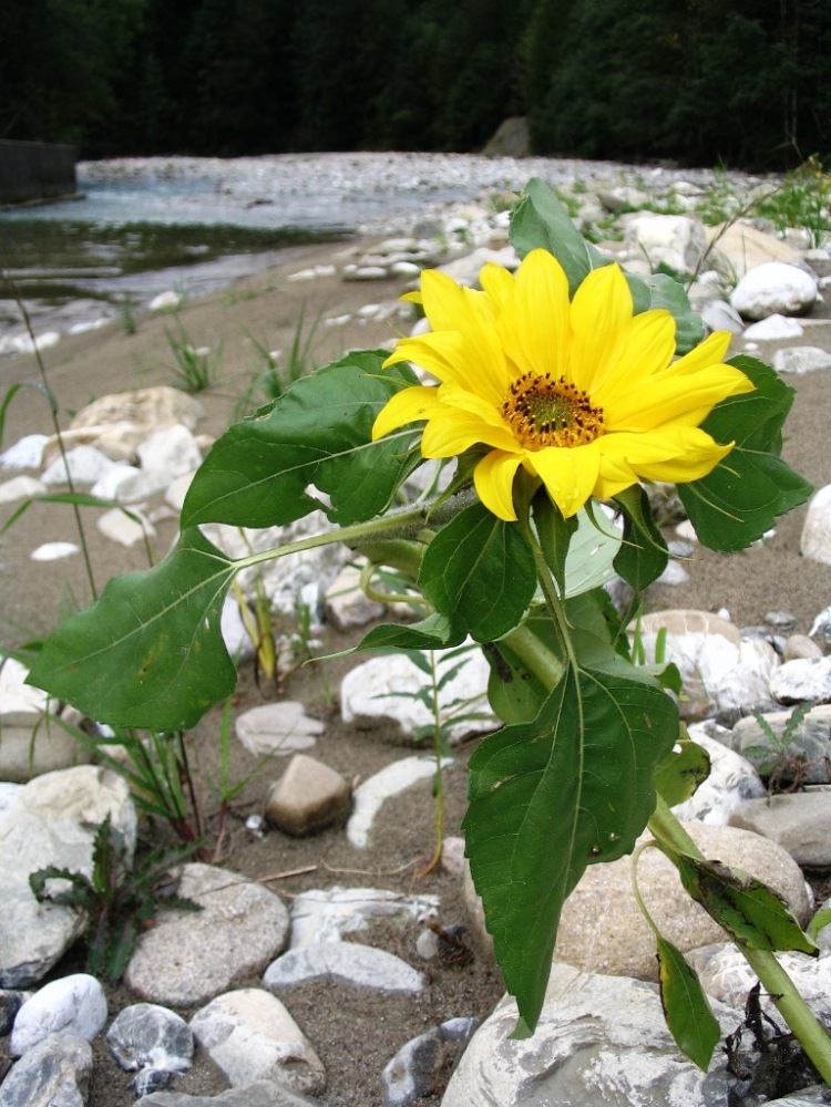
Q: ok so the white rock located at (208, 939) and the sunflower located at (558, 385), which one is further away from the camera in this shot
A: the white rock
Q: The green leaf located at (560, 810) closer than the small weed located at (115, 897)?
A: yep
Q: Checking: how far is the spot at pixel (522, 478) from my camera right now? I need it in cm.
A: 65.6cm
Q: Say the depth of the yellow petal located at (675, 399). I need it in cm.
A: 66.8cm
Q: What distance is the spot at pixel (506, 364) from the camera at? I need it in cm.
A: 69.6cm
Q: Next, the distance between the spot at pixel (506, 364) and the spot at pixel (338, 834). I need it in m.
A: 0.617m
